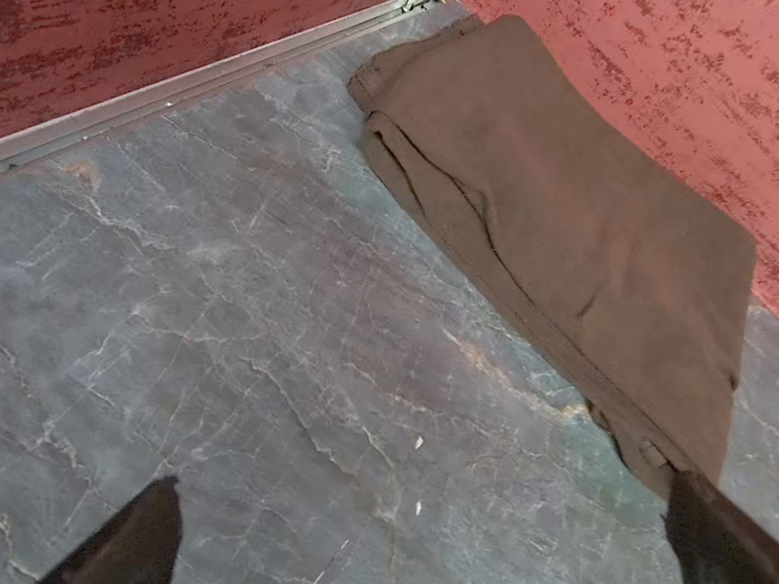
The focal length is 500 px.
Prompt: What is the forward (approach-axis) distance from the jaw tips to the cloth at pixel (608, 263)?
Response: 24 cm

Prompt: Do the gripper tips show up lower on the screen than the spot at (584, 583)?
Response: no

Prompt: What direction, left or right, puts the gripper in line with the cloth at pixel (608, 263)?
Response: right

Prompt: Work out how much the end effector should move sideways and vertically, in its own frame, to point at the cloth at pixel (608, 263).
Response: right by 14 cm and down by 10 cm

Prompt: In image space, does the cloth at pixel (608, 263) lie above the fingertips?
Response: yes

